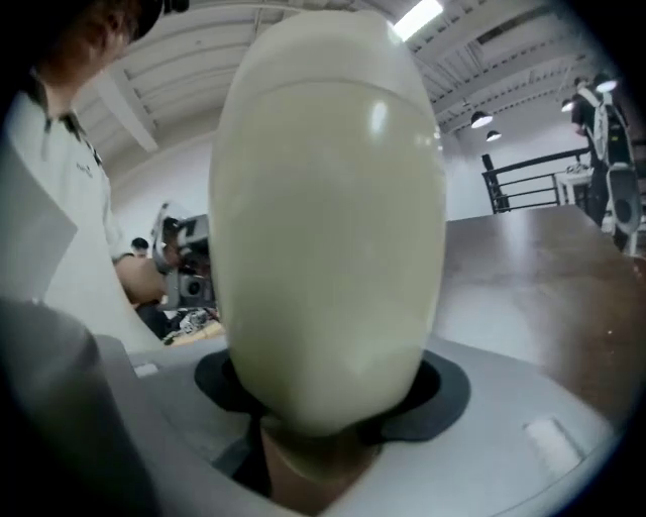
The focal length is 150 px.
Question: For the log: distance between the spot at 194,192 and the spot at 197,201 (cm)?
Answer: 12cm

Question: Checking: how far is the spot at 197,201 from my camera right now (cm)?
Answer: 135cm

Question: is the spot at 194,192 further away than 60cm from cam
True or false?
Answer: True

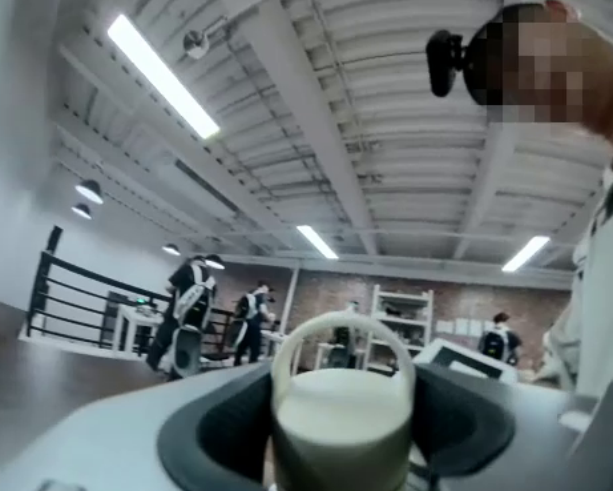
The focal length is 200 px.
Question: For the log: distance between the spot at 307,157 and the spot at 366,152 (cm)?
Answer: 72cm

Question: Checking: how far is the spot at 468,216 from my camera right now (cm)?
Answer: 213cm

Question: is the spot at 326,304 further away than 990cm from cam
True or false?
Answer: False

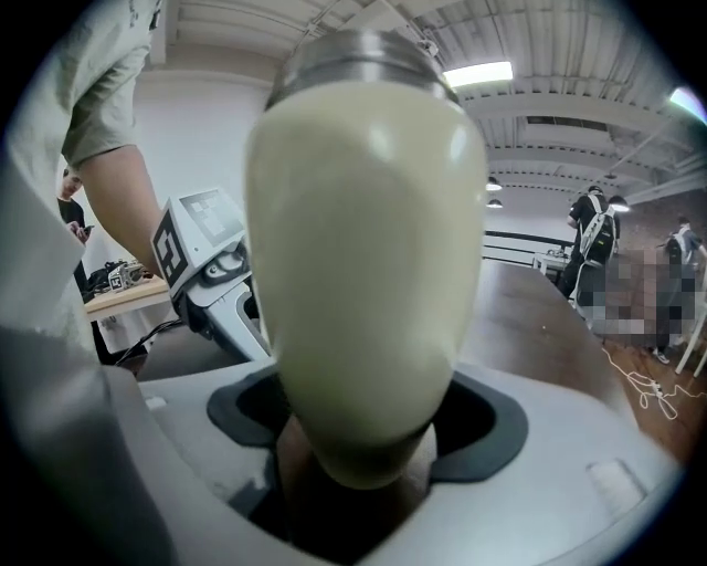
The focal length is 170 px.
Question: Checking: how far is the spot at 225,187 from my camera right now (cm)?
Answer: 119cm

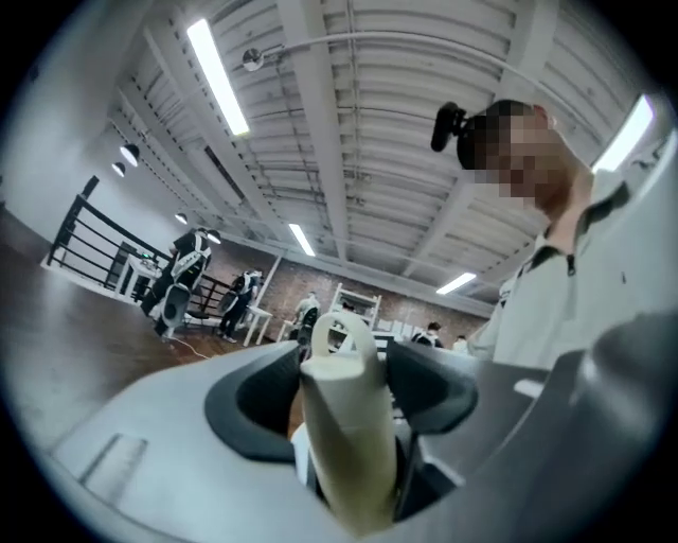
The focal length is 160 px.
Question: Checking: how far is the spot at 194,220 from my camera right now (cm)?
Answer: 454cm

